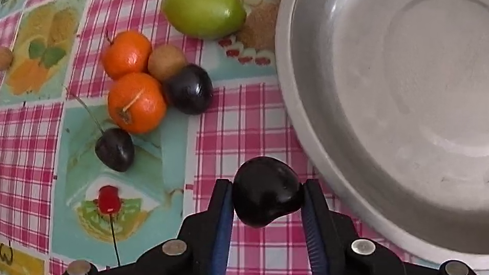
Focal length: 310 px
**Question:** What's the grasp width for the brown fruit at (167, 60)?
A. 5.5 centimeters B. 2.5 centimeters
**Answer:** B.

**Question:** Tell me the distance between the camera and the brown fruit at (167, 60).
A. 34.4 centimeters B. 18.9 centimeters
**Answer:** B.

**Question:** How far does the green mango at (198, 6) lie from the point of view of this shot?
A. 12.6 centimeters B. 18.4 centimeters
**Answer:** B.

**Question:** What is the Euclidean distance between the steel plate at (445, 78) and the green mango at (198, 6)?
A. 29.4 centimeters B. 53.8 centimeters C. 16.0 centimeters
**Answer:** C.

